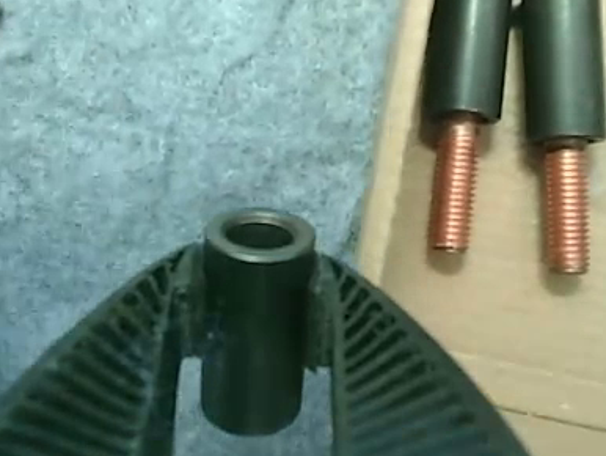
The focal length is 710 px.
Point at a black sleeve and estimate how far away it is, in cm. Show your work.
Position in the image: (255, 318)
Edge pixels: (255, 435), (260, 210)
Size in the image = √((260 − 255)² + (435 − 210)²) = 225 px
Actual size ≈ 3.8 cm
Depth = focal length × actual size / size in the image = 710 × 3.8 / 225 = 12.0 cm
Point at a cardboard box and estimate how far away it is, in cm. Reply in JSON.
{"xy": [407, 60], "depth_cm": 12.6}
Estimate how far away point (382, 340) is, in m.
0.100
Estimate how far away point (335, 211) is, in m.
0.175
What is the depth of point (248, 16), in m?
0.184
